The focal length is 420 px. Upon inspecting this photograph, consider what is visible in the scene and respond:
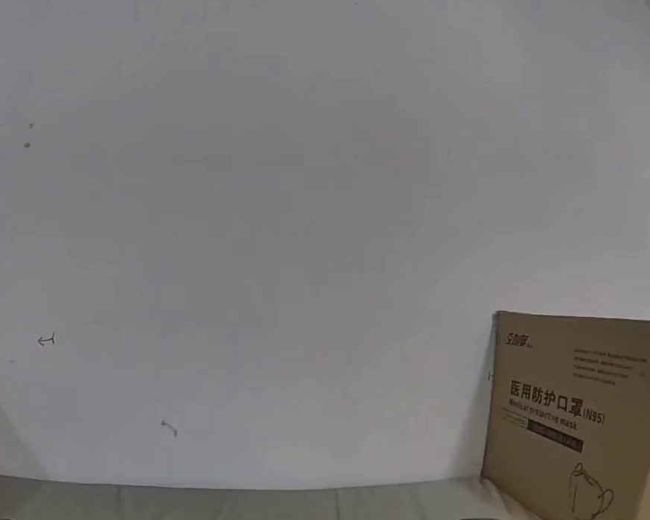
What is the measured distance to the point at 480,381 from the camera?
3.879ft

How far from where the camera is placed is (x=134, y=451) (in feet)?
3.043

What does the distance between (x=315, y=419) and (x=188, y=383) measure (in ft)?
1.127

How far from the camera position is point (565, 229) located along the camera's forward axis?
130.7 cm

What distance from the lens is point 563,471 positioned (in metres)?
0.832

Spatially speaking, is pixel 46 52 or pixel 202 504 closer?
pixel 202 504

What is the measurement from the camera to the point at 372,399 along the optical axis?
109.5 centimetres

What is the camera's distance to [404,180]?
118.4 centimetres

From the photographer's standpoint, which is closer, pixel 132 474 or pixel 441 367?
pixel 132 474

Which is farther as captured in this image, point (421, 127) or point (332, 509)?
point (421, 127)

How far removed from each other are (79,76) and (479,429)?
1540 millimetres

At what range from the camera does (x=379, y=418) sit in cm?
109.4

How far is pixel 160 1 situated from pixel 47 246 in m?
0.804

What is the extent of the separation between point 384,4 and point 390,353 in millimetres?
1081

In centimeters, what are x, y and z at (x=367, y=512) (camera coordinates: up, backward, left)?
(-58.0, -87.8, -12.4)

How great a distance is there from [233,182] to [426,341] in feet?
2.185

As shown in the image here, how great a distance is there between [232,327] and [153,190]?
0.408 metres

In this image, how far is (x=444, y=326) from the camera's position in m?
1.169

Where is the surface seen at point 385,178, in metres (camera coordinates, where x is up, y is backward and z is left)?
(0.224, -1.171, -0.171)

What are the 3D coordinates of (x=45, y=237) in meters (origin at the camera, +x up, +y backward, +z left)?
(0.084, -0.937, 0.711)

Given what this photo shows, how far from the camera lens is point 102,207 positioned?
38.72 inches
